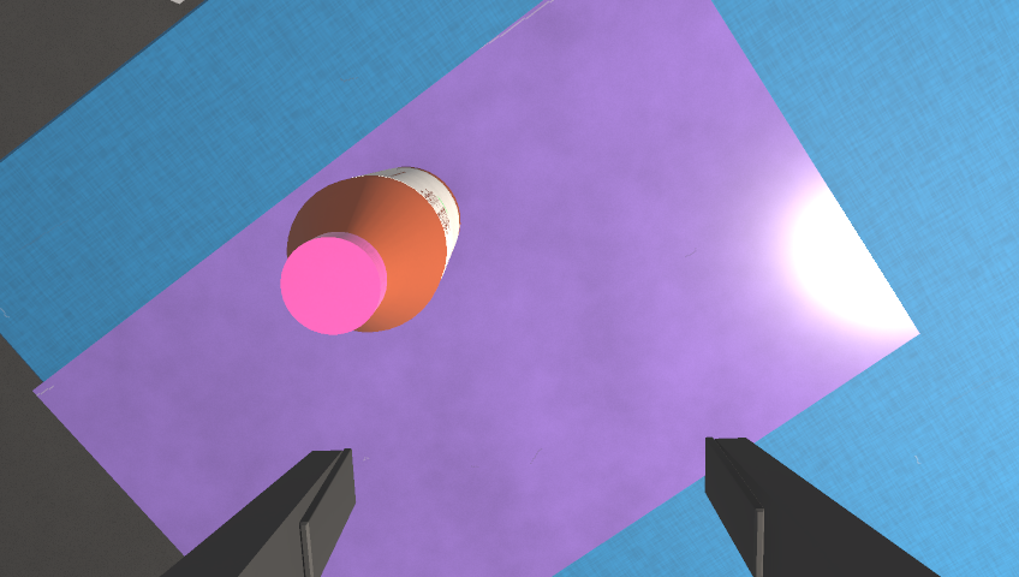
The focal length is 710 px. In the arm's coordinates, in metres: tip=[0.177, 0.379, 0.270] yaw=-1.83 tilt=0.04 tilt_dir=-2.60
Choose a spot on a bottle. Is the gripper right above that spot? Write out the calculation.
Bottle: at (351, 268)
Spot straight below the gripper: (507, 262)
Error right in the picture ~ -0.049 m
Error up in the picture ~ 0.032 m
Picture right, in the arm's axes = (cos(yaw), sin(yaw)) = (cos(-1.83), sin(-1.83)) = (-0.256, -0.967)
Picture up, in the arm's axes = (-sin(yaw), cos(yaw)) = (0.967, -0.256)
Move = error right * picture right + error up * picture up = -0.049 * (-0.256, -0.967) + 0.032 * (0.967, -0.256) = (0.043, 0.039) m
New position = tip + move = (0.177, 0.379) + (0.043, 0.039) = (0.220, 0.418) m
Distance to move = sqrt(0.043**2 + 0.039**2) = 0.058 m
Lined up (within 0.02 m)? 0.058 >= 0.02, so no
